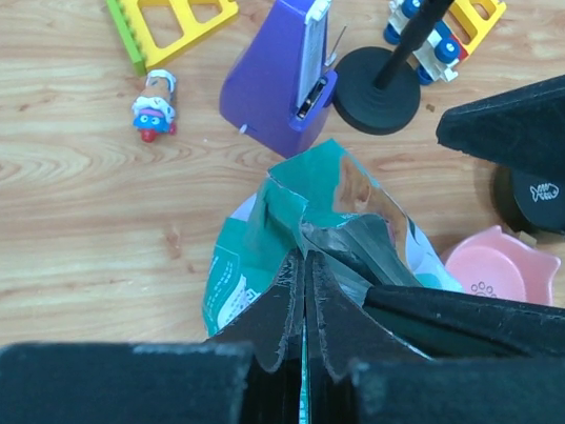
[request] how far is it the spot at pixel (136, 223) to the spot at pixel (388, 40)
(in centimeters) Return JSON.
[reply] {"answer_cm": 36.9}
[request] is the spot at pixel (561, 323) closer than 10 cm to the camera
Return JSON.
[reply] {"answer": true}
[request] Camera-wise, the spot at pixel (136, 223) or the spot at pixel (304, 336), which is closer? Return JSON.
[reply] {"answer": "spot at pixel (304, 336)"}
[request] Seen from the camera, which is farther off, the spot at pixel (388, 40) or the spot at pixel (194, 225)? Return JSON.
[reply] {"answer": "spot at pixel (388, 40)"}
[request] How far is it from the spot at pixel (194, 225) over to the spot at pixel (304, 336)? (in centimeters) Return JSON.
[reply] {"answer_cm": 40.7}
[request] Please report the distance between the lens and the spot at pixel (44, 81). (in centimeters) Return JSON.
[reply] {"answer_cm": 49.1}
[request] Estimate the distance from the camera to the spot at pixel (333, 233). (in centimeters) Return JSON.
[reply] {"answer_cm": 15.1}
